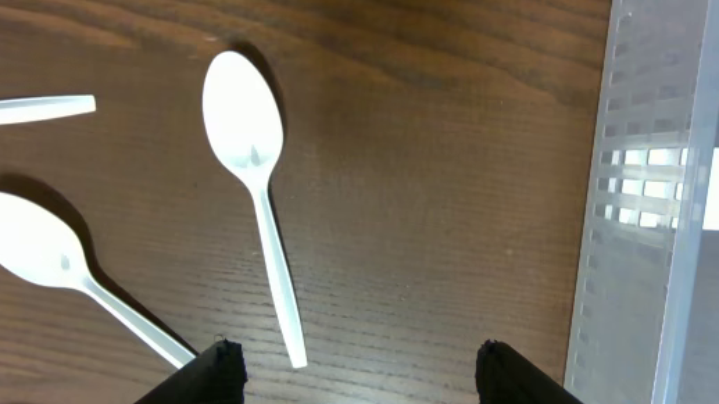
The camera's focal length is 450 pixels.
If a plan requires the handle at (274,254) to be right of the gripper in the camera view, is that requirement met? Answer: no
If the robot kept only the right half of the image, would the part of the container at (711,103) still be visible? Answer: yes
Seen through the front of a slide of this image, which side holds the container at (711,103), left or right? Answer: right
